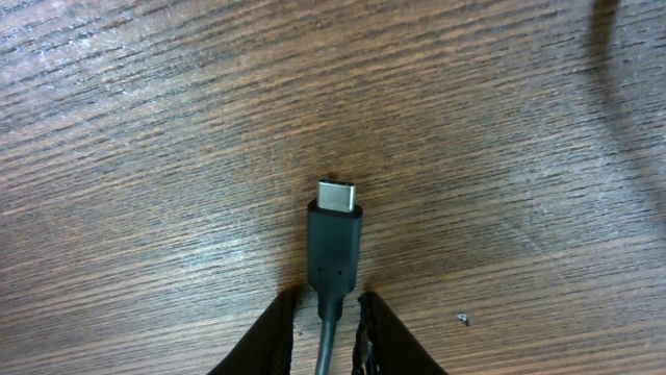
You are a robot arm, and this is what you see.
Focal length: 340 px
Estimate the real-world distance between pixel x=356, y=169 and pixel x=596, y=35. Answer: Approximately 0.051 meters.
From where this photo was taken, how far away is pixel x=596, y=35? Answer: Approximately 0.061 meters.
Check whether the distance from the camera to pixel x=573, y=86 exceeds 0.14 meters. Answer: No.
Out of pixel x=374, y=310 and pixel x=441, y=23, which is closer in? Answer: Pixel x=441, y=23.
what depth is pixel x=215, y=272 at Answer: Approximately 0.089 meters.
